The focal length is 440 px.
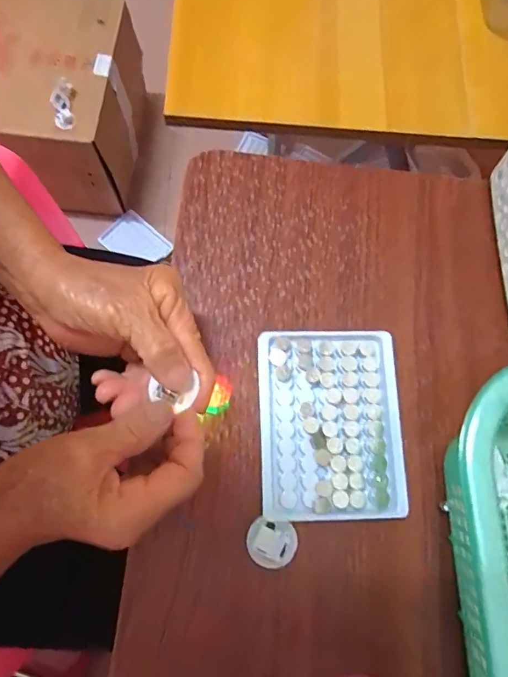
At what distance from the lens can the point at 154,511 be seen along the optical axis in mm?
213

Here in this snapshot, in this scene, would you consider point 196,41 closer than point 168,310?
No

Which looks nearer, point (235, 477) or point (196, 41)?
point (235, 477)

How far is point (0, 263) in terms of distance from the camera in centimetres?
28.2

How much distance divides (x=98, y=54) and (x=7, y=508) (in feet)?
2.691

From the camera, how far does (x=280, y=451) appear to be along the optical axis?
30.1 cm

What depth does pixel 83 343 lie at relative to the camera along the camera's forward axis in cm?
28.1

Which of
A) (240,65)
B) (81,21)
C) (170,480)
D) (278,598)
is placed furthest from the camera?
(240,65)

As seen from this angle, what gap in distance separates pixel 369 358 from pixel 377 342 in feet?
0.045

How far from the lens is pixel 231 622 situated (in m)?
0.275

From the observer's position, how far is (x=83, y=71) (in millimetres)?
779

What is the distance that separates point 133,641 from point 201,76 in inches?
67.99

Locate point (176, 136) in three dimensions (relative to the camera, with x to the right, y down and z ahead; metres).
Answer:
(-0.175, -0.459, 1.016)

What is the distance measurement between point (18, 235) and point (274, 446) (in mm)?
214

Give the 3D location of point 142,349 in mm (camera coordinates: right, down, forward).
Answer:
(-64, 7, 252)

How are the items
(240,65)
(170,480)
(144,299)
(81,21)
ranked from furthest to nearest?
(240,65) > (81,21) > (144,299) > (170,480)

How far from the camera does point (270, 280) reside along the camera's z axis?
1.137ft

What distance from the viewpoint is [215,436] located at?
31.4 centimetres

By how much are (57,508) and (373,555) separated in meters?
0.211

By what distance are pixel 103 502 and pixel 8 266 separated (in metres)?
0.162

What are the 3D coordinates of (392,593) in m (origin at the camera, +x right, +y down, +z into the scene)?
(0.095, 0.174, 0.290)

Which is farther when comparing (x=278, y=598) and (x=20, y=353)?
(x=20, y=353)

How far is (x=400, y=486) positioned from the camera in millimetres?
293
